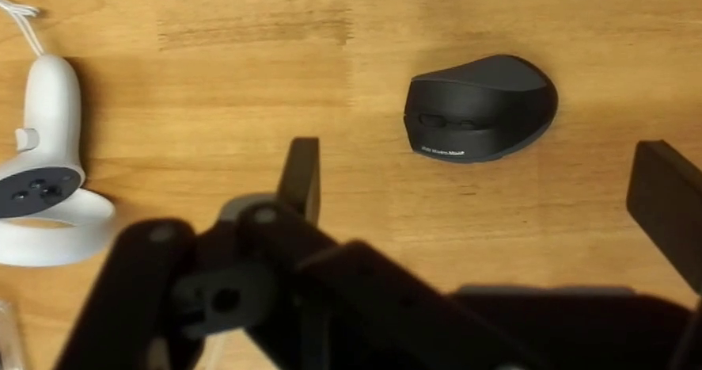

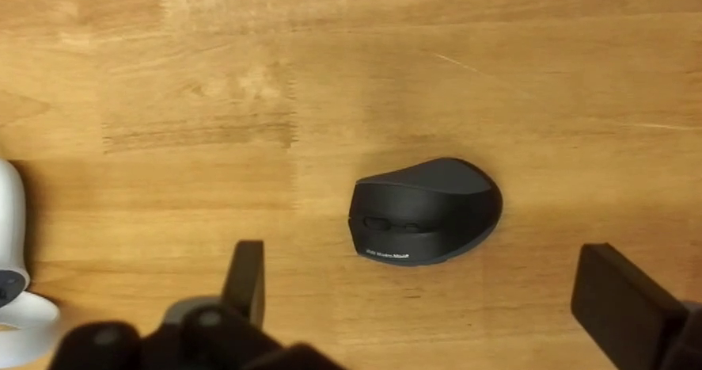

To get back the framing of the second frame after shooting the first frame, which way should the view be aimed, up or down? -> up
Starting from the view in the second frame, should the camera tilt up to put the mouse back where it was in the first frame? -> no
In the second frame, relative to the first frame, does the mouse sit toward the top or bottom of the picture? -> bottom
